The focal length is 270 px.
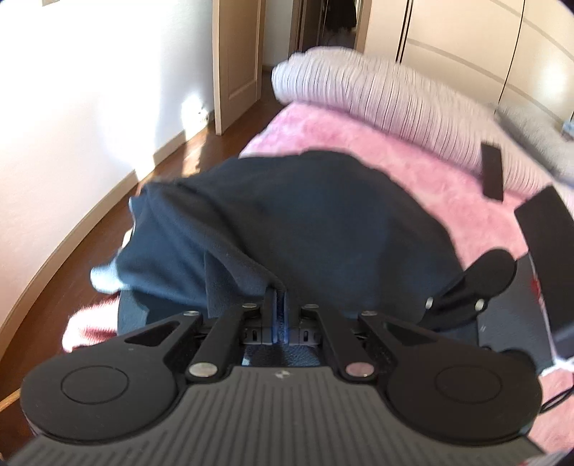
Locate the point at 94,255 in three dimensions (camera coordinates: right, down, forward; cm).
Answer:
(-88.0, 8.4, 102.4)

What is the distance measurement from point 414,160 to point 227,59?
1378mm

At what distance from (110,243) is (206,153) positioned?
30.13 inches

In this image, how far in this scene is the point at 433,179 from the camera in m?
0.541

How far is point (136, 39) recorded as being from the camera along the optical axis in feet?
2.725

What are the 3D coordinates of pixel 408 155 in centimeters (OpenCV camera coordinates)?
(30.3, -19.8, 58.3)

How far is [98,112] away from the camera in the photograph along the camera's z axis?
0.866m

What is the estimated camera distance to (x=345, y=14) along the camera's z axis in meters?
2.555

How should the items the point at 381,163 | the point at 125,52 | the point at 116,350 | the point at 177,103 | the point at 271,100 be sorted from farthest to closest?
the point at 271,100, the point at 177,103, the point at 125,52, the point at 381,163, the point at 116,350

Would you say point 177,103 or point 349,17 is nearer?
point 177,103

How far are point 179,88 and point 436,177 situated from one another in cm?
138.8

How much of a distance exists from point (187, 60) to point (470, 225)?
154.6 cm

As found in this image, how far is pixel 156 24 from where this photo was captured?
875 mm

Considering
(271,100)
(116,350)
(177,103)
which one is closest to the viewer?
(116,350)

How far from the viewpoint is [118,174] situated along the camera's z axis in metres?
1.142

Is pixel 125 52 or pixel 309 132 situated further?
pixel 125 52

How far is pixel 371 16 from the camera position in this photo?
1.292m

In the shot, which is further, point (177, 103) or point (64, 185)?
point (177, 103)

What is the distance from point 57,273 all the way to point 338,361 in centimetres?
138.5

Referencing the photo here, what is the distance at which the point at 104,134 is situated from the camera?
0.958 meters

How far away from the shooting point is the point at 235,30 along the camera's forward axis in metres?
1.272

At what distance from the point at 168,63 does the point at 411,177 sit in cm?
131.1

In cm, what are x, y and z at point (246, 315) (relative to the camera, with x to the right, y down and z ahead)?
(-1.5, 3.1, 10.3)
